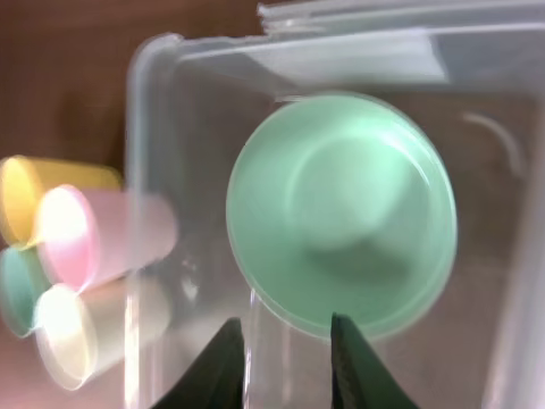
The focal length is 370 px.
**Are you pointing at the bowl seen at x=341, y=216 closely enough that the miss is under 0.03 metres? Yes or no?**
No

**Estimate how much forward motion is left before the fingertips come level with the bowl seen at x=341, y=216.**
12.3 centimetres

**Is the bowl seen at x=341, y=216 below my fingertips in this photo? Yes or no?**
No

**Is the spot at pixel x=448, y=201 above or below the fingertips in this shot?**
Above

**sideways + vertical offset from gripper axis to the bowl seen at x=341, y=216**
3.6 centimetres right / 2.6 centimetres down

